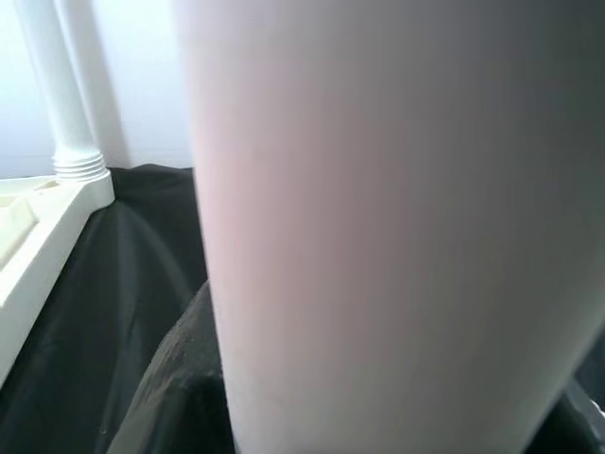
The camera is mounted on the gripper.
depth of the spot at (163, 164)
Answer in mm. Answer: 508 millimeters.
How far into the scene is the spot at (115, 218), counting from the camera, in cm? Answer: 39.6 centimeters.
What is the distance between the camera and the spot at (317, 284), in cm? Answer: 5.2 centimeters.
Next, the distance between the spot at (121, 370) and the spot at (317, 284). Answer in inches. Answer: 7.8 inches.
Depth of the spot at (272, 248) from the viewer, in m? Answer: 0.052 meters.
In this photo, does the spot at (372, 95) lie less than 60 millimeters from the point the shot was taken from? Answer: Yes.
